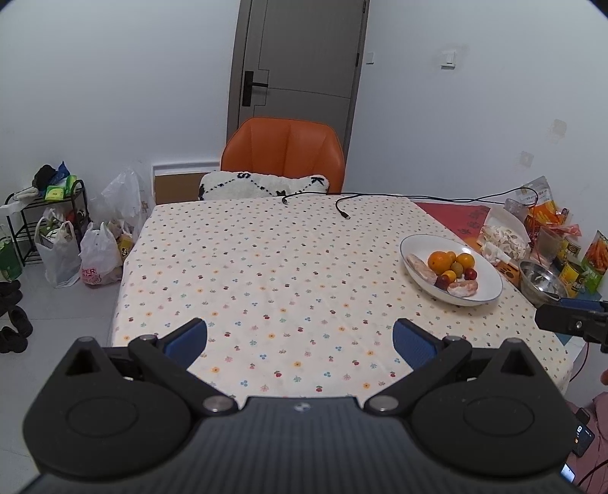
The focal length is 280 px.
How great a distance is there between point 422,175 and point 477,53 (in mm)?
715

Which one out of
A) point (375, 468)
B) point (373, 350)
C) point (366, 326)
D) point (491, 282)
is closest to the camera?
point (375, 468)

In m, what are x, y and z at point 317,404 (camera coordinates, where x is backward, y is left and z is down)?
(-0.059, -0.004, 0.035)

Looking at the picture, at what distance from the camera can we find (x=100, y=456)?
0.033 meters

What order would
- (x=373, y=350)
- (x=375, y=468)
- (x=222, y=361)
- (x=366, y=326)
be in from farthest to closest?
(x=366, y=326)
(x=373, y=350)
(x=222, y=361)
(x=375, y=468)

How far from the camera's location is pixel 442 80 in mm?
1064

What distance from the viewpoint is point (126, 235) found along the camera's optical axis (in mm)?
1396

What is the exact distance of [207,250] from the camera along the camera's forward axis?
1.513 ft

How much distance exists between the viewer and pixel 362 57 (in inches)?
63.72

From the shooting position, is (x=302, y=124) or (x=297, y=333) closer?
(x=297, y=333)

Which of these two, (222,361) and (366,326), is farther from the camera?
(366,326)

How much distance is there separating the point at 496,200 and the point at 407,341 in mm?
1131

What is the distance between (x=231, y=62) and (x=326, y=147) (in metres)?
1.004

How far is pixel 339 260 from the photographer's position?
0.482 meters

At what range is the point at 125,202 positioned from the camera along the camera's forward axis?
54.26 inches

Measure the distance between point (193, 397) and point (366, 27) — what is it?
2222mm

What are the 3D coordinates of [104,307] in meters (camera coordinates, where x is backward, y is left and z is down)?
(-1.213, 1.047, 0.287)

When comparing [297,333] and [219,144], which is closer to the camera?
[297,333]

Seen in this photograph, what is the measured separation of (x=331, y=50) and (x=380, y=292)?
182.1 centimetres

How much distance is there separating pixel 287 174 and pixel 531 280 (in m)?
0.931

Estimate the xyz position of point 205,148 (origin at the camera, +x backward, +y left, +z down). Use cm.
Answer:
(-165.6, 62.0, -67.9)

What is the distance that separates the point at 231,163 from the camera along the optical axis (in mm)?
1011

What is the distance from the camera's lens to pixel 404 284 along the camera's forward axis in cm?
44.3
